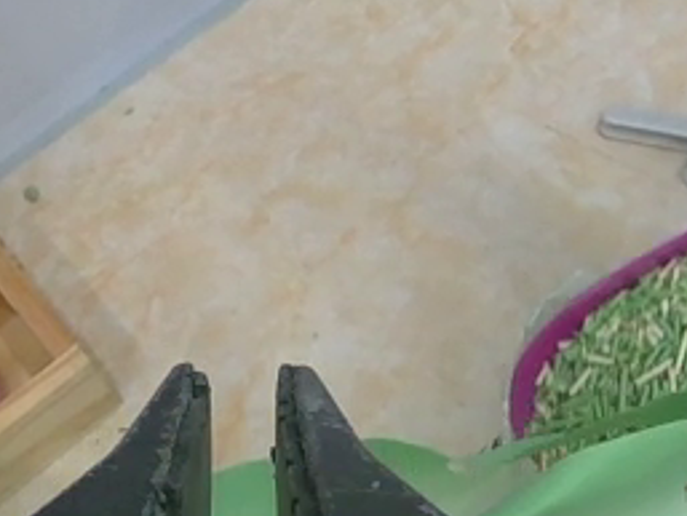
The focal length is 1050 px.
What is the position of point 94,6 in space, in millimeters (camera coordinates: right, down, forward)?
(-169, -171, 696)

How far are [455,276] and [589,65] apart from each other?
0.563ft

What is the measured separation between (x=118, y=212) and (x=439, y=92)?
0.217 metres

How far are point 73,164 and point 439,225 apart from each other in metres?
0.249

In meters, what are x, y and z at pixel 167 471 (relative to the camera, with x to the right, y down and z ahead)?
(-0.017, 0.021, 0.102)

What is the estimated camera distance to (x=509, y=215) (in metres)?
0.613

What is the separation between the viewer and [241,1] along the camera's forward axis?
0.745m

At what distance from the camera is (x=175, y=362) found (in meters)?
0.591

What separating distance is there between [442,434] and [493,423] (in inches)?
1.04

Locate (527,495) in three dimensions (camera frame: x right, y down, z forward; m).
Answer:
(0.037, 0.049, 0.218)

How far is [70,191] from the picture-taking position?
0.674 meters

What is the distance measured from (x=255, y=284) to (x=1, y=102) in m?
0.230

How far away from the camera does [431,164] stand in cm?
64.1

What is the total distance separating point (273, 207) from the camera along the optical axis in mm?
642

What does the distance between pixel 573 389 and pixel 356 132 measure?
1.337 ft

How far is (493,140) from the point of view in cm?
64.4

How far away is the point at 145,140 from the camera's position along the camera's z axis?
68.8 cm

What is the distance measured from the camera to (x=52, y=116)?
709 mm
